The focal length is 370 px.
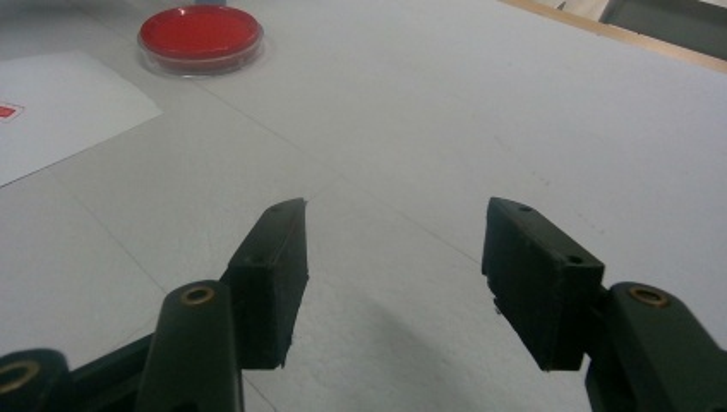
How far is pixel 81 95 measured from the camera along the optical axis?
21.1cm

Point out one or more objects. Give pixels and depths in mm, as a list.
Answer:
- red dish [201, 35]: 243 mm

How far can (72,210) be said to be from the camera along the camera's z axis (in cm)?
15.8

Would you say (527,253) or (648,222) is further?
(648,222)

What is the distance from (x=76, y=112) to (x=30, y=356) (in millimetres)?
195

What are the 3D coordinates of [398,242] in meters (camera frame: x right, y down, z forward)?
(0.016, 0.016, 0.160)

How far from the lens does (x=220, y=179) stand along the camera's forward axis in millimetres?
177

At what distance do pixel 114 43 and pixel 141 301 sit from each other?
209mm

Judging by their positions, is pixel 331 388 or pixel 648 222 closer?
pixel 331 388

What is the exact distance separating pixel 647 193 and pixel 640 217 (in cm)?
2.1

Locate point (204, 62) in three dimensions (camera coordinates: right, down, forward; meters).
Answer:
(-0.096, -0.088, 0.227)

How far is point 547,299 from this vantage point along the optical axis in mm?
73

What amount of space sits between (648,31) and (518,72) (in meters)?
1.531

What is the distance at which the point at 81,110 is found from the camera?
20.3cm

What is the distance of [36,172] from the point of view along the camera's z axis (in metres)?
0.170

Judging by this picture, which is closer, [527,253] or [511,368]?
[527,253]

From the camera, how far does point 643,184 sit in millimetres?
199

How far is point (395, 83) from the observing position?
0.247 m
